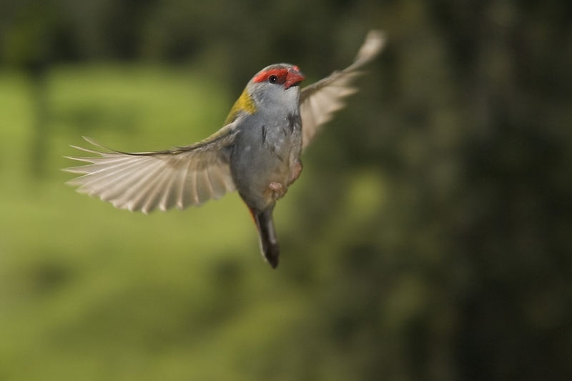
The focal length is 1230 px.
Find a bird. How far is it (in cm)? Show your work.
Pixel: (232, 150)
Edge pixels: (78, 190), (384, 44)
Size in pixels = √((384 - 78)² + (190 - 44)²) = 339 px
True size ≈ 15.6 cm
Depth = focal length · true size / size in pixels = 1230 · 15.6 / 339 = 56.6 cm
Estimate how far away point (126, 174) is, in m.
0.56
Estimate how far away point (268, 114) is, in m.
0.54
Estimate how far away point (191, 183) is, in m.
0.64
